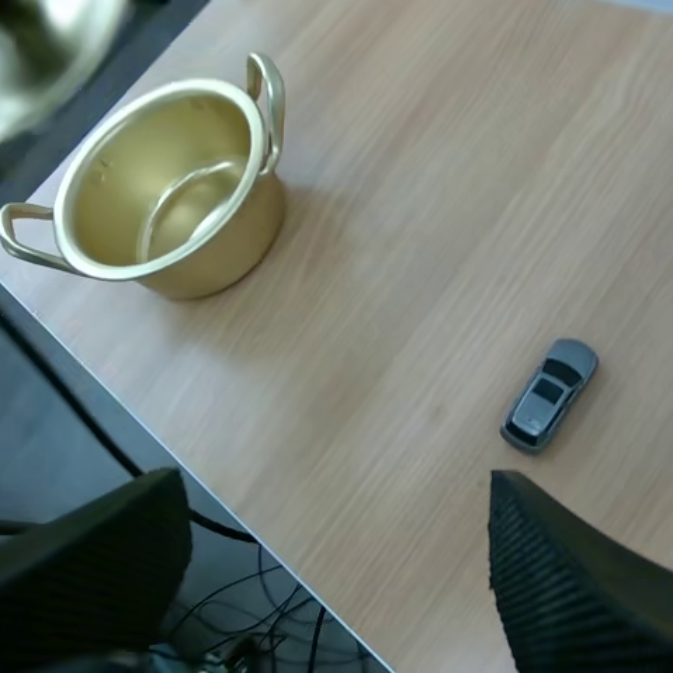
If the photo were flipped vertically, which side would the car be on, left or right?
Right
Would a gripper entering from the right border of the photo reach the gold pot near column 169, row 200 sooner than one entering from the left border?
No
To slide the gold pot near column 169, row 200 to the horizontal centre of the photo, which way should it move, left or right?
Right
